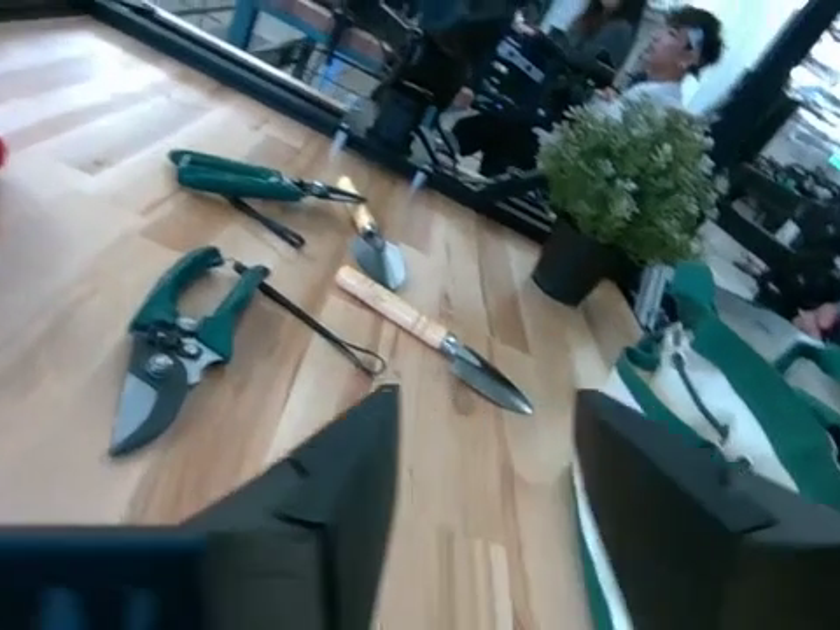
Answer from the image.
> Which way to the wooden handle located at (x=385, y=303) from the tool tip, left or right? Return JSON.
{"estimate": "left"}
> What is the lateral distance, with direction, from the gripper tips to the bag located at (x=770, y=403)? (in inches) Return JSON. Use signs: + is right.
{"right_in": 5.1}
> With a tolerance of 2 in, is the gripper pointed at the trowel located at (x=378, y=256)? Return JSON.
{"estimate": false}
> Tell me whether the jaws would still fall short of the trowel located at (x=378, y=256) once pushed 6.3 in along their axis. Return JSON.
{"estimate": true}
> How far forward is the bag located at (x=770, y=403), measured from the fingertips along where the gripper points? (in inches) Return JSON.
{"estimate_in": 4.4}
